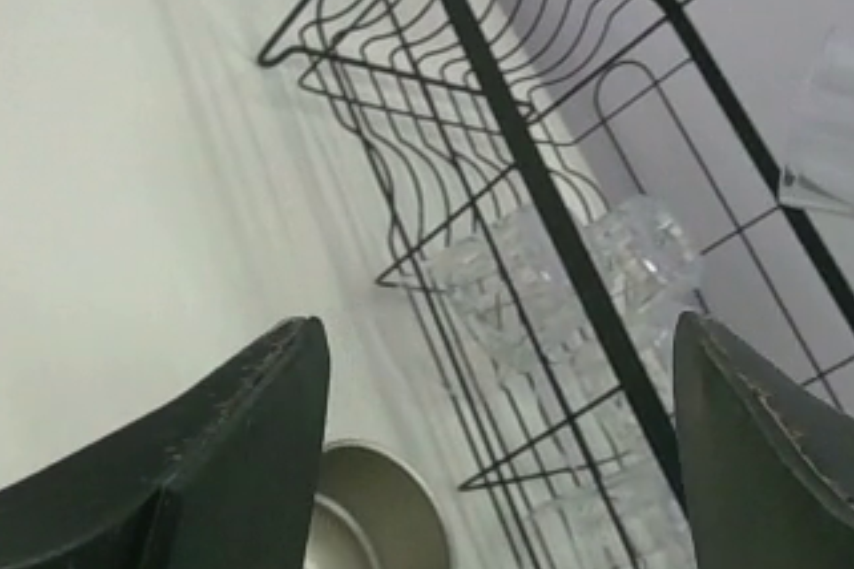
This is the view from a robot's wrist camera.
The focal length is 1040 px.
What's the camera's distance to the cup at pixel 379,551? Report lengths in centimetres. 42.1 cm.
Camera view: the cup at pixel 379,551 left or right of the gripper? I'm going with left.
